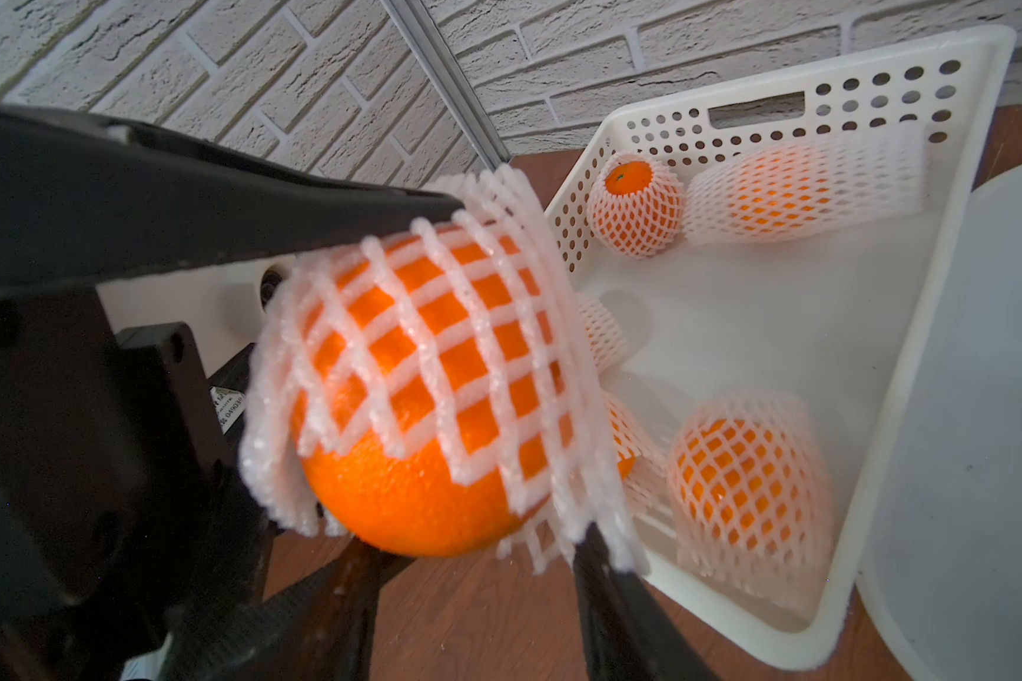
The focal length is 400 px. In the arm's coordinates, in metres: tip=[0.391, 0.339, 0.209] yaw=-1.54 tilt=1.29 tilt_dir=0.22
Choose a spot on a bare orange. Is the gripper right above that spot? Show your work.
Bare orange: pixel (405, 507)
Where the gripper would land: (482, 548)
Error right in the image ≈ 0.007 m (as if seen from straight overhead; perspective puts the point's pixel left of the landing spot)
Error up in the image ≈ -0.004 m
Image right, in the arm's axes = (cos(yaw), sin(yaw)) = (cos(-1.54), sin(-1.54)) = (0.031, -1.000)
Image up, in the arm's axes = (-sin(yaw), cos(yaw)) = (1.000, 0.031)
Move = error right × image right + error up × image up = 0.007 × (0.031, -1.000) + (-0.004) × (1.000, 0.031) = (-0.004, -0.007) m
Target = tip + move = (0.391, 0.339) + (-0.004, -0.007) = (0.387, 0.332) m
Length of the move = √((-0.004)² + (-0.007)²) = 0.008 m
Lined up (within 0.02 m)? 0.008 < 0.02, so yes
